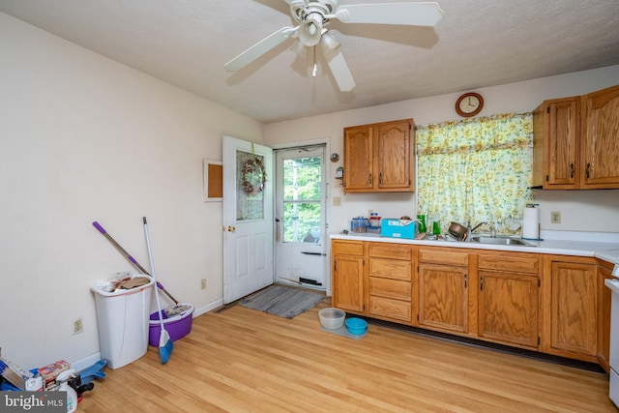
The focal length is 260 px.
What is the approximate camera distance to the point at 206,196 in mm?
3010

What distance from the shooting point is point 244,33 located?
1838 mm

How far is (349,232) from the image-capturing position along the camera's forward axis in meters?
3.08

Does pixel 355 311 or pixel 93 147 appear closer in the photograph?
pixel 93 147

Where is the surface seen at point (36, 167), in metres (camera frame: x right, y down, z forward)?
(-1.87, -0.26, 1.78)

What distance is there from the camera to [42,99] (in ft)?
5.94

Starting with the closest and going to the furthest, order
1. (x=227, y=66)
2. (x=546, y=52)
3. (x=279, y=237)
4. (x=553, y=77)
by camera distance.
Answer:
(x=227, y=66) → (x=546, y=52) → (x=553, y=77) → (x=279, y=237)

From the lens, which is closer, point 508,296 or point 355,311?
point 508,296

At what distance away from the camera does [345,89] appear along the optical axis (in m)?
1.93

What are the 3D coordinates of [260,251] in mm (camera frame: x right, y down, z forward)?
(-693, 645, 3697)

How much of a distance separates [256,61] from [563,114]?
2596 mm

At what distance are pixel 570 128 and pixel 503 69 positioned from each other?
0.73 m

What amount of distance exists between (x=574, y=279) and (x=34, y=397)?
3609 millimetres

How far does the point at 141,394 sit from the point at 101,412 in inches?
8.4

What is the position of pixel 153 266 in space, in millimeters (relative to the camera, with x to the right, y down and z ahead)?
(-1445, 555, 2412)

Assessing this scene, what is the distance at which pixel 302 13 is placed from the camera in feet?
4.27

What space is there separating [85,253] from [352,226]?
251cm

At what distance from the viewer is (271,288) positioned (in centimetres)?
380

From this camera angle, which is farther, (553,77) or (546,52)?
(553,77)

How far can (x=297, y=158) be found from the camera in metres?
3.92

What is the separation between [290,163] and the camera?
4008mm

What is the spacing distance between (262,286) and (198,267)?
1.11m

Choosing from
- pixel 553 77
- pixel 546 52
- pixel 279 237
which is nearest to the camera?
pixel 546 52
